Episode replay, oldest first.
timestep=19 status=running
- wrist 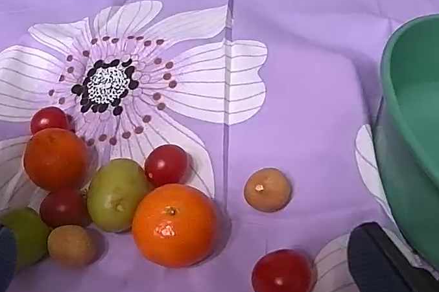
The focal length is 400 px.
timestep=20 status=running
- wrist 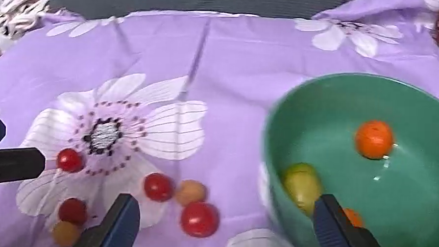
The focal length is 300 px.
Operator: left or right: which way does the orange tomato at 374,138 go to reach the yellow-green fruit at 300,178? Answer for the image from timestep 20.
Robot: left
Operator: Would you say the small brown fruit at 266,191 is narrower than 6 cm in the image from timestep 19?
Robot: Yes.
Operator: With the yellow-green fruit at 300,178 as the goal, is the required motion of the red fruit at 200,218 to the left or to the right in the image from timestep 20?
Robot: right
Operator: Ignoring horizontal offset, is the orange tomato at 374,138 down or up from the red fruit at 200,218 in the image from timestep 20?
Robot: up
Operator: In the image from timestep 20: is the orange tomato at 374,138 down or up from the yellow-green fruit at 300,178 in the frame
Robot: up
